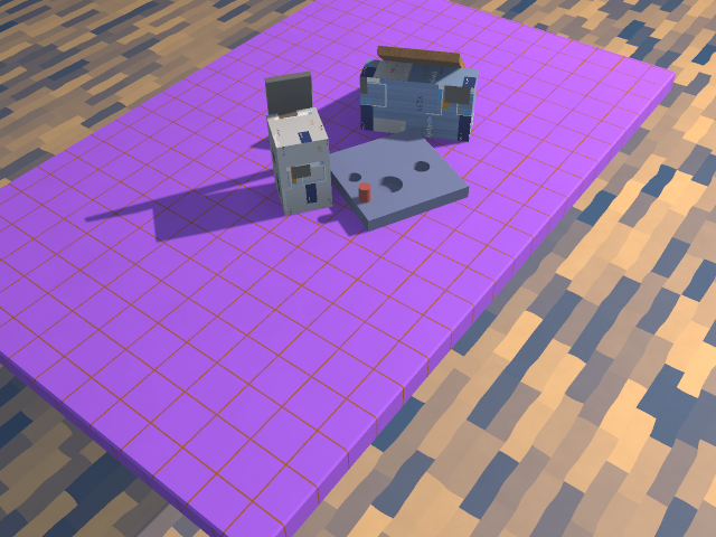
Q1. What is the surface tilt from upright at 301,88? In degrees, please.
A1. approx. 12°

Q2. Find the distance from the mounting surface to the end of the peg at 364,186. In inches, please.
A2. approx. 0.7 inches

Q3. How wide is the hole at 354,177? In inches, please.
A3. approx. 0.6 inches

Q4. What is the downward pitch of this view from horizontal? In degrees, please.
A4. approx. 46°

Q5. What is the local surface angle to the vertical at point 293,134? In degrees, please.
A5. approx. 90°

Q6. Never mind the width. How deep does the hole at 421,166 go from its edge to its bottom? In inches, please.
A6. approx. 0.4 inches

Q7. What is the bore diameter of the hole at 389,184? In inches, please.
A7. approx. 1.1 inches

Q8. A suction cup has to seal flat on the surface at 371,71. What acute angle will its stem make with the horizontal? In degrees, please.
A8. approx. 90°

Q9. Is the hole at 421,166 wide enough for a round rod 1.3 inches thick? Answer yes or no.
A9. no

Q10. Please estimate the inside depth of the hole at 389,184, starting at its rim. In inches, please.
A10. approx. 0.4 inches

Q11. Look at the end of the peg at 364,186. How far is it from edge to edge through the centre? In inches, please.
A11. approx. 0.5 inches

